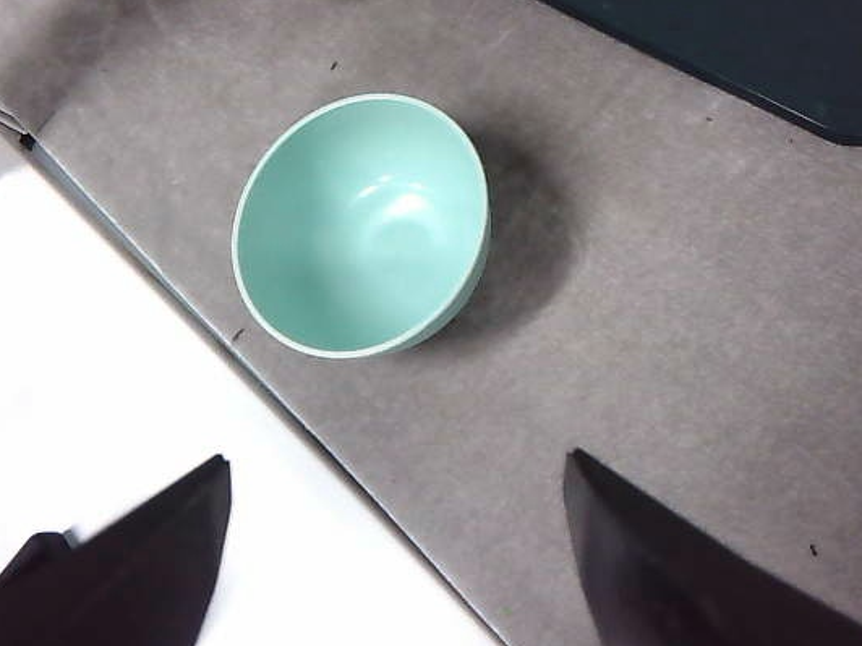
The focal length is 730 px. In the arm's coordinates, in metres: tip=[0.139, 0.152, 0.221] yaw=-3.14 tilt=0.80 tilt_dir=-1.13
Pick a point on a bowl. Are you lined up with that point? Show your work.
Bowl: at (362, 230)
Spot straight below the gripper: (591, 525)
Error right in the picture ≈ -0.100 m
Error up in the picture ≈ 0.140 m
Picture right, in the arm's axes = (cos(yaw), sin(yaw)) = (cos(-3.14), sin(-3.14)) = (-1.000, -0.002)
Picture up, in the arm's axes = (-sin(yaw), cos(yaw)) = (0.002, -1.000)
Move = error right × picture right + error up × picture up = -0.100 × (-1.000, -0.002) + 0.140 × (0.002, -1.000) = (0.100, -0.140) m
Target = tip + move = (0.139, 0.152) + (0.100, -0.140) = (0.239, 0.012) m
Length of the move = √(0.100² + (-0.140)²) = 0.172 m
Lined up (within 0.02 m)? 0.172 ≥ 0.02, so no
